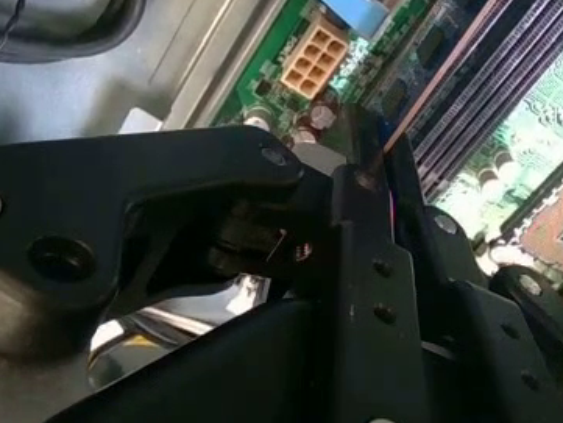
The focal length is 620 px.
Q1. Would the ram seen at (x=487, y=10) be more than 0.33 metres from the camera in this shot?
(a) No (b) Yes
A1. a

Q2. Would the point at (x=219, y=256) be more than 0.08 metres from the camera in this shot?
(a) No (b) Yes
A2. b

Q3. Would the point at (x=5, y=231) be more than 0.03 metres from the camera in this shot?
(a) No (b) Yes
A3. b

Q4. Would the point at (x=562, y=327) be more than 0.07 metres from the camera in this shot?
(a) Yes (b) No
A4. a

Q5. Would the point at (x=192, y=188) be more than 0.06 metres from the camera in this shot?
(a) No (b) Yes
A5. b

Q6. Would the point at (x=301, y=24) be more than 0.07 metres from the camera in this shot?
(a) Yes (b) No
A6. a

